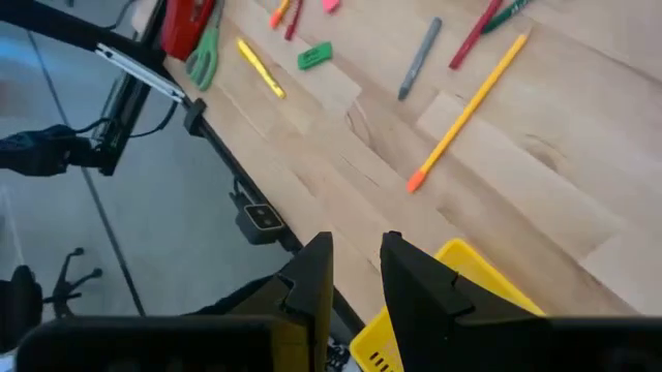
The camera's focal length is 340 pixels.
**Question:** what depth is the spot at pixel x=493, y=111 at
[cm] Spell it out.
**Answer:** Thirty-one centimetres

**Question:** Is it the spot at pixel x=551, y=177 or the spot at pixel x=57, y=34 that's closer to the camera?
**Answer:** The spot at pixel x=551, y=177

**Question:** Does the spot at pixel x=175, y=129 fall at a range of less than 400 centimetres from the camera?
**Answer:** Yes

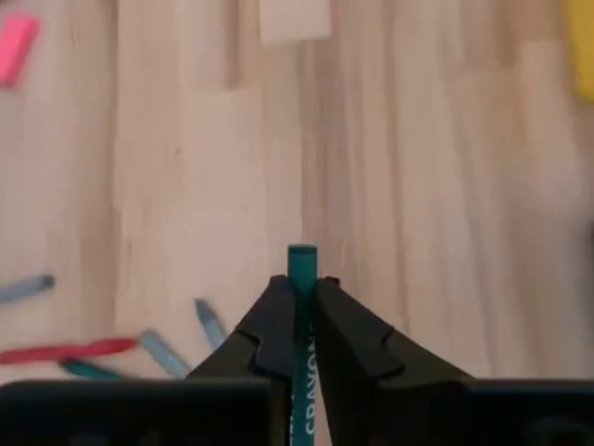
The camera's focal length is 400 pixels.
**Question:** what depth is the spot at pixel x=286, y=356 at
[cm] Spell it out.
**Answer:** Seven centimetres

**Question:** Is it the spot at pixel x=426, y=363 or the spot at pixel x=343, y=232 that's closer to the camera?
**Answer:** The spot at pixel x=426, y=363

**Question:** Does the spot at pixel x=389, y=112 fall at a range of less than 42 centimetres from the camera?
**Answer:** Yes

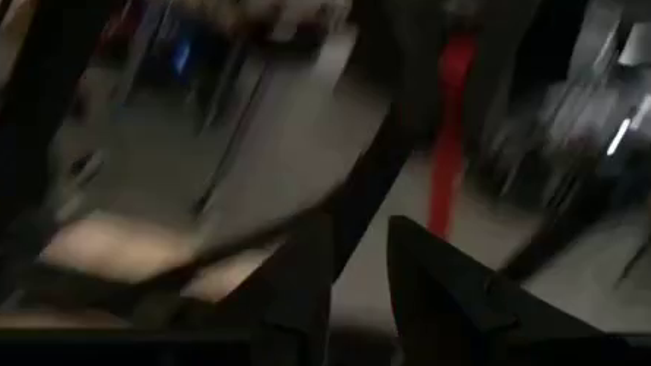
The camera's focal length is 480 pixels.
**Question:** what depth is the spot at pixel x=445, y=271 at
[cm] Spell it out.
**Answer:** Eight centimetres

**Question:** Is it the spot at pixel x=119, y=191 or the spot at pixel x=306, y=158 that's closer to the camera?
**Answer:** The spot at pixel x=119, y=191

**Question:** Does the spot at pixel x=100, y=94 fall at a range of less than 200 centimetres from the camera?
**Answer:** No

